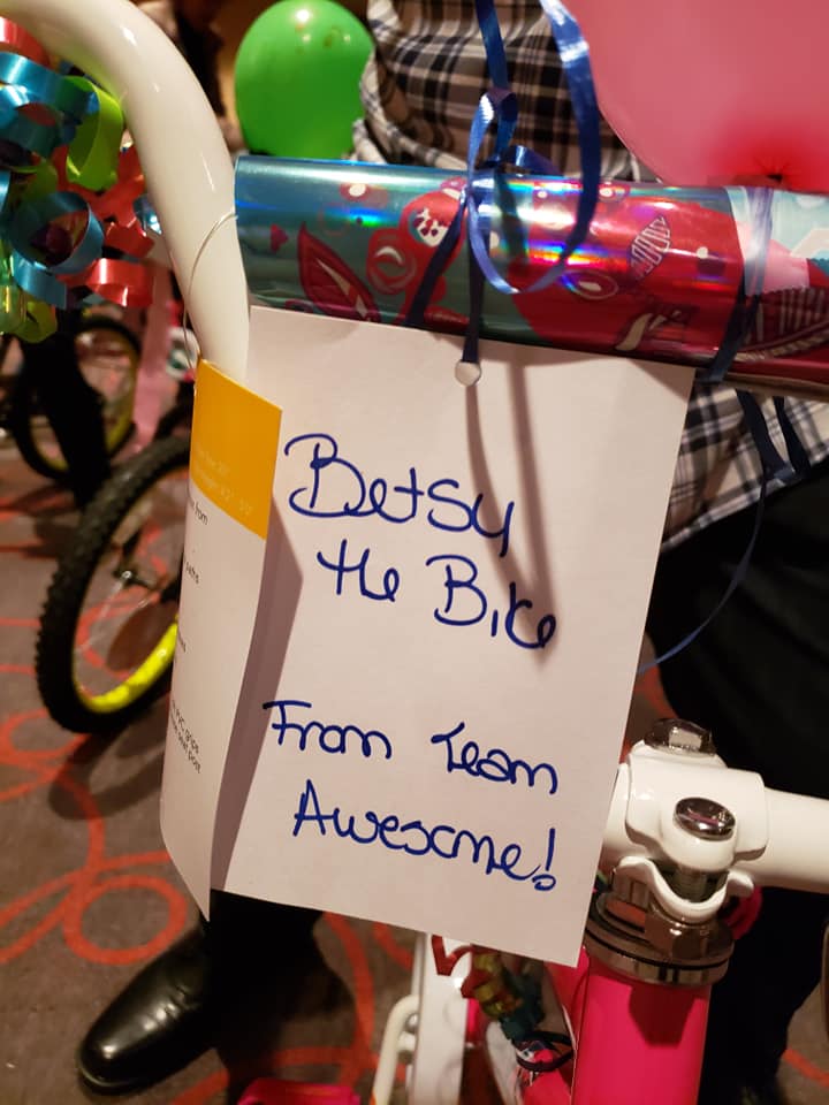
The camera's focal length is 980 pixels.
**Question:** please estimate depth for the handwritten note
No need to be exact.
**Answer:** ~358 mm

**Question:** How far away from the viewer does the teal curling ribbon at column 68, row 266 sit? No need to be exact.
**Answer:** ~427 mm

**Question:** Is the surface at column 415, row 242 more than 100 mm from where the picture was taken? (yes/no)
**Answer:** yes

**Question:** Range to the surface at column 493, row 383? No need to be exact.
**Answer:** ~335 mm

**Question:** The surface at column 307, row 315: more than 140 mm from the lens or not? (yes/no)
**Answer:** yes

**Question:** Find the depth of the surface at column 634, row 561. No need to be exact.
**Answer:** ~343 mm

